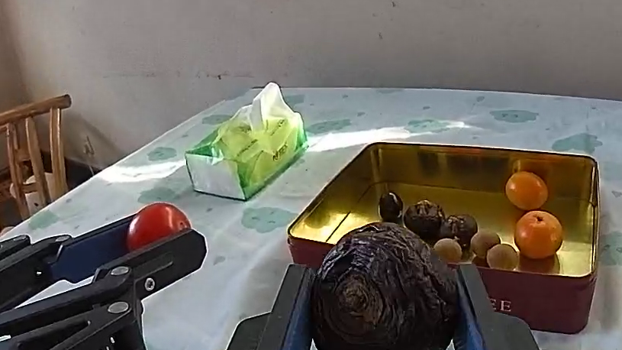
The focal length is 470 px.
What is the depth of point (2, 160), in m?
1.310
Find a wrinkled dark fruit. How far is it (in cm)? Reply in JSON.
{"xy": [385, 302], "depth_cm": 10.3}
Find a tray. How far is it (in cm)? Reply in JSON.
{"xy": [461, 178], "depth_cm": 47.6}
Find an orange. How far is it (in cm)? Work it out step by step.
Pixel: (537, 233)
Edges: (538, 210), (538, 259)
Size in pixels = 259 - 210 = 49 px
Actual size: about 4.0 cm
Depth = focal length * actual size / size in pixels = 470 * 4.0 / 49 = 38.4 cm
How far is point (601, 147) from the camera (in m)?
0.525
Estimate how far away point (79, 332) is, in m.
0.109
